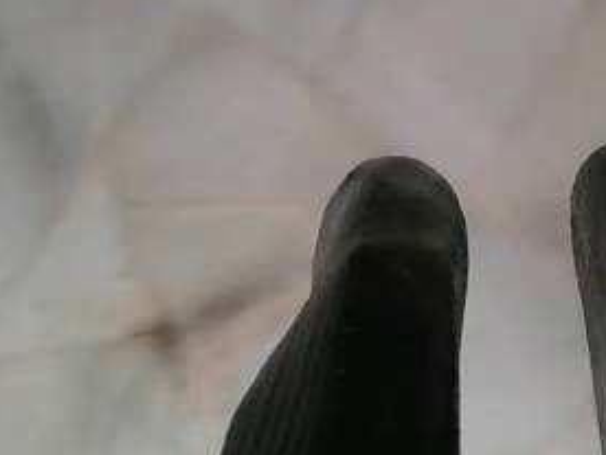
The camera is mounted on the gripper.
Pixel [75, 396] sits 74.4 centimetres from the camera.
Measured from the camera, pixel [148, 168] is 73.3 centimetres away.
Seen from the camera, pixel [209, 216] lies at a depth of 70.7 centimetres.
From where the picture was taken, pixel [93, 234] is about 74.6 centimetres away.
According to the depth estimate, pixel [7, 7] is 81.1 centimetres from the camera.
